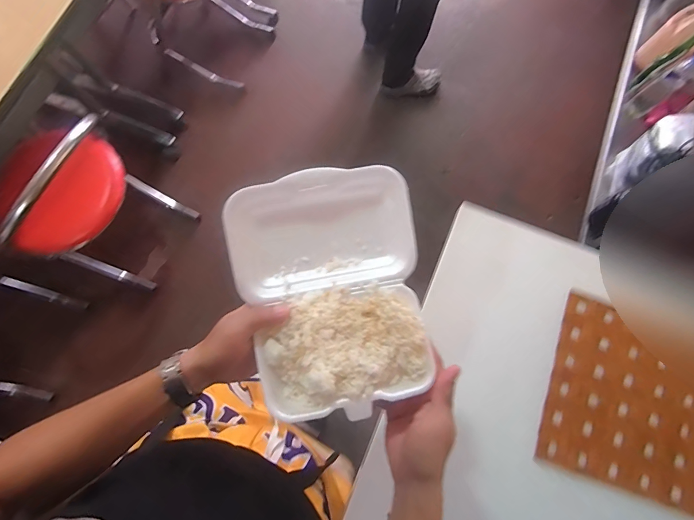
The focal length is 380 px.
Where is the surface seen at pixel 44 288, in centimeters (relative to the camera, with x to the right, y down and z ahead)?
(-109.6, 10.5, 136.0)

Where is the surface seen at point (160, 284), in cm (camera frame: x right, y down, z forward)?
(-74.9, 9.8, 150.7)

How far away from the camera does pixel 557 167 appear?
4.982 feet

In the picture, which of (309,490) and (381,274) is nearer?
(381,274)

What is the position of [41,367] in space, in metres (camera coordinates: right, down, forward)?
(-1.091, 0.384, 1.339)

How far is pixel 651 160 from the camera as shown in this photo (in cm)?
115.4

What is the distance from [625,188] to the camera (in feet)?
4.020

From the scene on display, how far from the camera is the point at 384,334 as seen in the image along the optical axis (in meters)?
0.374

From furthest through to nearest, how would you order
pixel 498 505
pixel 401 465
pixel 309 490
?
1. pixel 498 505
2. pixel 309 490
3. pixel 401 465

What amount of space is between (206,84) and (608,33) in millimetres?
1713

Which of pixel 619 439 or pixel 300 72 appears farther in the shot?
pixel 300 72

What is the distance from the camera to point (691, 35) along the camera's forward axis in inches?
49.05

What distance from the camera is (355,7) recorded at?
173.3cm

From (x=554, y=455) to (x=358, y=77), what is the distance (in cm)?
150.2

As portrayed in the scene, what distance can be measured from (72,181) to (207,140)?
647 millimetres

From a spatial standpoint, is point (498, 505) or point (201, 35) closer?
point (498, 505)

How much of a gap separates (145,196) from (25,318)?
59.7cm

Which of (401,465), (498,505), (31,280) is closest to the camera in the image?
(401,465)

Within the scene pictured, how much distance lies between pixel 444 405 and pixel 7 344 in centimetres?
162.0

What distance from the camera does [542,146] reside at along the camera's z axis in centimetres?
155.6

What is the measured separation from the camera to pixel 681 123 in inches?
43.97

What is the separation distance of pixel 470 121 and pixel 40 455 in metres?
1.654

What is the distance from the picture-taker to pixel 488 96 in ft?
5.285
